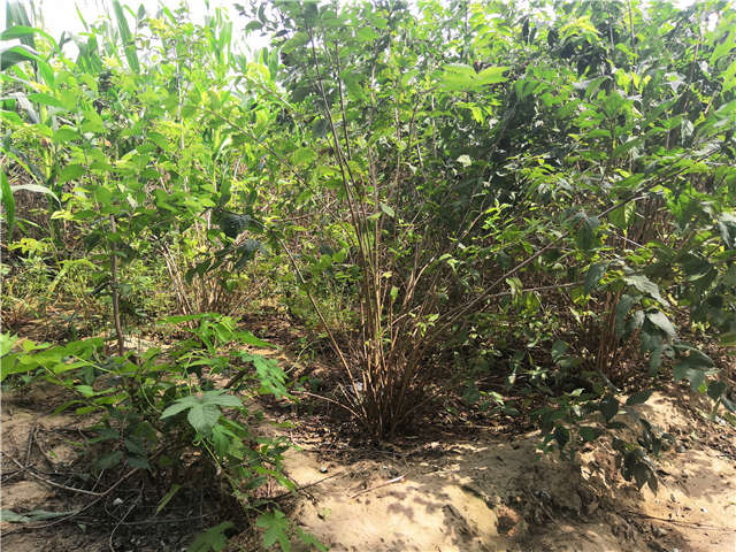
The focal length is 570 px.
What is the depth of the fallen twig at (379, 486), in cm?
172.1
